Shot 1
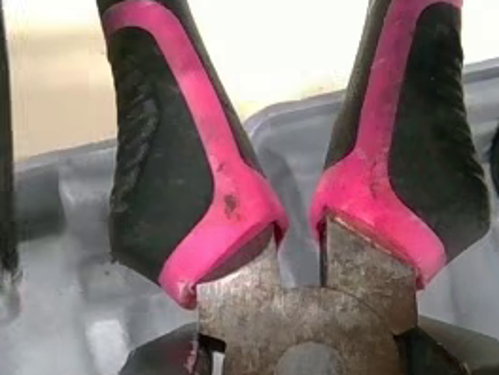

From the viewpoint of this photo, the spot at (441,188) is 8.8 centimetres away.
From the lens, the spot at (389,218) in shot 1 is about 8.6 centimetres away.
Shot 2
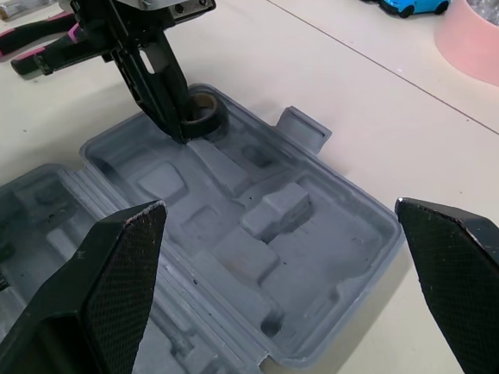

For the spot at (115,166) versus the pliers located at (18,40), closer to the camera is the spot at (115,166).
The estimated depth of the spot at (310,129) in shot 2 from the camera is 24.5 centimetres.
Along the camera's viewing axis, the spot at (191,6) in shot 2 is 20.8 centimetres out.
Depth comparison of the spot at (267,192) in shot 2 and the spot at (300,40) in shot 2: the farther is the spot at (300,40) in shot 2.
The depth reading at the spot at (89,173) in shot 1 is 18.6 centimetres.
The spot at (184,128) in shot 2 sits 24.4 centimetres from the camera.
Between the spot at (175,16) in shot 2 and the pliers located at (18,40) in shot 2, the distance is 21.1 centimetres.
